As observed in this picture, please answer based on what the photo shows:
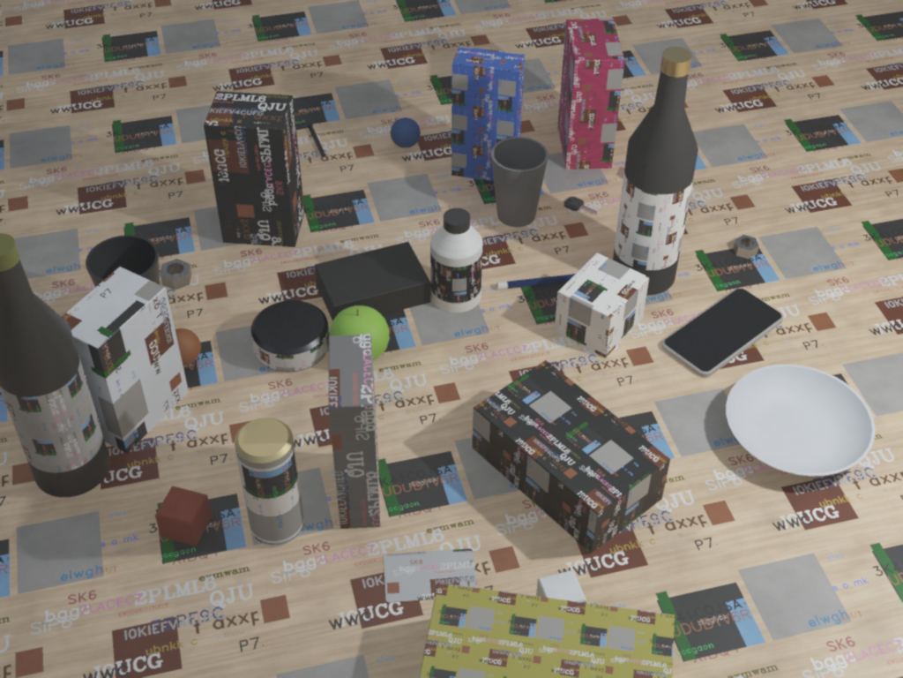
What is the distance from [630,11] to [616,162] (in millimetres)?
380

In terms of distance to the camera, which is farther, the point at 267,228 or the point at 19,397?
the point at 267,228

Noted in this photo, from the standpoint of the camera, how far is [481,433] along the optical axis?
4.127ft

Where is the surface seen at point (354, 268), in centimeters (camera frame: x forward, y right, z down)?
(143.2, -11.2, -8.1)

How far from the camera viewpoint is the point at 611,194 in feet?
5.192

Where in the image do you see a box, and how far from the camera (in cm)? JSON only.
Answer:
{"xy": [600, 305], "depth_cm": 134.8}

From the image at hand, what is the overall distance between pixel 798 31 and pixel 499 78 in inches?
23.87

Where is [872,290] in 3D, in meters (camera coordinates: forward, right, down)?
(1.461, 0.494, -0.057)

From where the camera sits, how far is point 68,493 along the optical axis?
48.78 inches

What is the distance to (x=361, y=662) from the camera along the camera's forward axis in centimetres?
111.6

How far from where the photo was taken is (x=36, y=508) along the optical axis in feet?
4.048

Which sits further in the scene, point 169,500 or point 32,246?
point 32,246

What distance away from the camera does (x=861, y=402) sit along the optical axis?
1299 millimetres

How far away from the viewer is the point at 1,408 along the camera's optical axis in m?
1.325

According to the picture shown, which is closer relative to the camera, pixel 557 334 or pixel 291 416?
pixel 291 416

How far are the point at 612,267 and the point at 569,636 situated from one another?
0.471m

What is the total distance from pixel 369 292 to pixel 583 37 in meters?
0.430

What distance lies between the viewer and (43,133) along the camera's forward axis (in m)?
1.668
